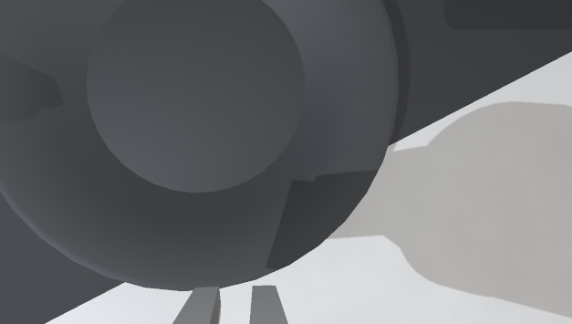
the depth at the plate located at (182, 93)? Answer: ~0.16 m
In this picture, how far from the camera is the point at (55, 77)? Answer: ~0.15 m
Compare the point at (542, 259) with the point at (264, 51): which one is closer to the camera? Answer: The point at (264, 51)
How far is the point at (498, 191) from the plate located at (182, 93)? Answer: ~0.17 m
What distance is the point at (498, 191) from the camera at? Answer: ~0.19 m
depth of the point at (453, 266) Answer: ~0.19 m
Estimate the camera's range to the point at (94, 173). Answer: ~0.15 m
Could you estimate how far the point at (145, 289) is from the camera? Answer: ~0.17 m
